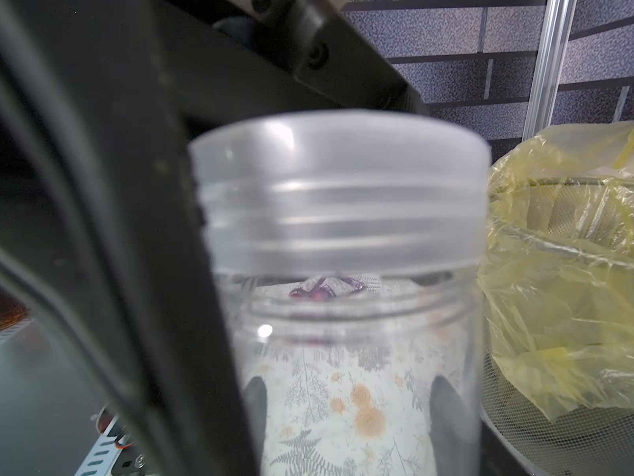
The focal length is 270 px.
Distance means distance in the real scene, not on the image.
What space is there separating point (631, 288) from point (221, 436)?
9.76 inches

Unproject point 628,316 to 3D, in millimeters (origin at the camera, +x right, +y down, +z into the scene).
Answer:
(208, 49, 155)

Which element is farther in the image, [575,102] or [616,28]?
[575,102]

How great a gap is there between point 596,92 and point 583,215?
332 millimetres

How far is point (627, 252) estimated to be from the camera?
0.29 meters

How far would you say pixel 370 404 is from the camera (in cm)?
6.1

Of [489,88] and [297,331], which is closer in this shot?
[297,331]

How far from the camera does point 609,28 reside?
42.3cm

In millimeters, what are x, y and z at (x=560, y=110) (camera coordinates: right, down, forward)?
(531, -260, 527)

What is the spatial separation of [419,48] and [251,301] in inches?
24.74

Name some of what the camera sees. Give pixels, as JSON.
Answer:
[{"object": "frosted-white lid", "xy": [338, 165]}, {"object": "held jar", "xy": [350, 214]}, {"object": "clear jar", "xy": [352, 370]}]

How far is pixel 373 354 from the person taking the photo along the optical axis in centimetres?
6.2

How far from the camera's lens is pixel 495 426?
0.31m

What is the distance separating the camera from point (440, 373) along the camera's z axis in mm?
66

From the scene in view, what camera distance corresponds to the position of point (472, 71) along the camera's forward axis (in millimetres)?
538

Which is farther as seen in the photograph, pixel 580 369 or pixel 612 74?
pixel 612 74

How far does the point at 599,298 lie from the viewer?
16.4cm

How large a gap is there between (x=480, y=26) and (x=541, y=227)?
1.405 feet
